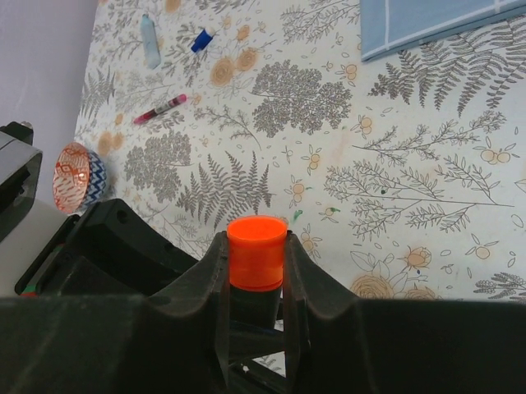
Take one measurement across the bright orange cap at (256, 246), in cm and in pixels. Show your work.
Actual size ≈ 3.3 cm
Edge pixels: (256, 216), (256, 290)
Apparent size = 290 − 216 = 74 px
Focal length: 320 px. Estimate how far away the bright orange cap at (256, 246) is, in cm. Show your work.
Depth = focal length × actual size ÷ apparent size = 320 × 3.3 ÷ 74 = 14.3 cm
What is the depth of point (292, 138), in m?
0.354
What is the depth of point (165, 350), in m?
0.050
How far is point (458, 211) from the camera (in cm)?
26.1
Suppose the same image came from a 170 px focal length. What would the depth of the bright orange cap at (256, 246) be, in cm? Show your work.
Depth = focal length × actual size ÷ apparent size = 170 × 3.3 ÷ 74 = 7.6 cm
